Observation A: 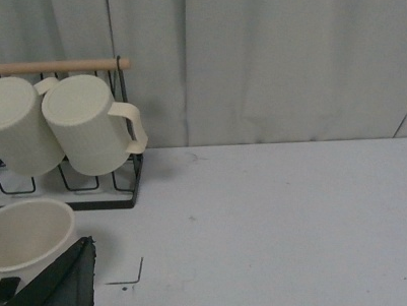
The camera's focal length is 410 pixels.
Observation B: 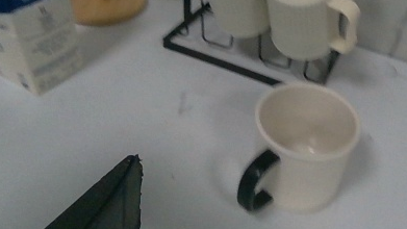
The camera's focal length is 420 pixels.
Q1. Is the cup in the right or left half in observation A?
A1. left

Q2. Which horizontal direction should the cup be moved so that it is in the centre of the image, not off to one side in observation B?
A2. left

